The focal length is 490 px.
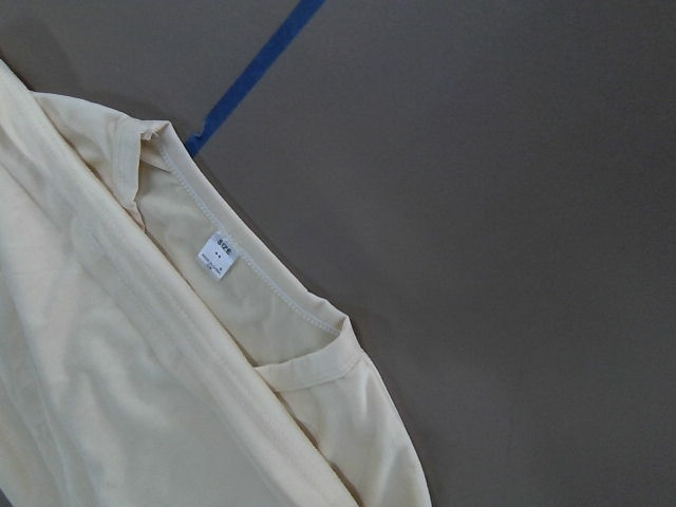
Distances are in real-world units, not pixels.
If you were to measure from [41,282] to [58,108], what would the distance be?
0.394 ft

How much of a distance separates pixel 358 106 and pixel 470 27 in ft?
0.205

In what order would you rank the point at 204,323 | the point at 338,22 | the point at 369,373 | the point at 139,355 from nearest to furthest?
the point at 338,22 → the point at 369,373 → the point at 204,323 → the point at 139,355

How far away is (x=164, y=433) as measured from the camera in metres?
0.316

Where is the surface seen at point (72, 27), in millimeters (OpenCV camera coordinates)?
(-165, -138, 300)

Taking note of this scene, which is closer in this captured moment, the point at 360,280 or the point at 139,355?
the point at 360,280

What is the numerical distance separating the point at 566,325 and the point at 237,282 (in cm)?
17.7

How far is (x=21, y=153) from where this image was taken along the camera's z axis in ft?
1.067

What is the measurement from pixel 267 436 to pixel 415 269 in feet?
0.410

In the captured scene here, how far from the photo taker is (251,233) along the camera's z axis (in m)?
0.275

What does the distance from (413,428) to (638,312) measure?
0.411ft

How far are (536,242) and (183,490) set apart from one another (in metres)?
0.264

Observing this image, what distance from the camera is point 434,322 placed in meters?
0.251

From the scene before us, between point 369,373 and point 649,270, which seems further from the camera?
point 369,373

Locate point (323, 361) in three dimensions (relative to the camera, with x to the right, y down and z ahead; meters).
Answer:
(-0.009, 0.061, 0.271)

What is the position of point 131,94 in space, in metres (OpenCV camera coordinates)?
(-0.125, -0.094, 0.293)

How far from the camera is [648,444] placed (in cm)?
22.6

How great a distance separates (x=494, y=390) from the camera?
0.808ft

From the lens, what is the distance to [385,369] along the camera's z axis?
265mm

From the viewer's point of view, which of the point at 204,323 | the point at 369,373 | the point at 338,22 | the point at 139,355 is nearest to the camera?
the point at 338,22

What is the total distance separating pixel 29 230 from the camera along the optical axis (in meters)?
0.336

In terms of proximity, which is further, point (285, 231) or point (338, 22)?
point (285, 231)

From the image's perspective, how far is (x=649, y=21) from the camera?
0.653 feet
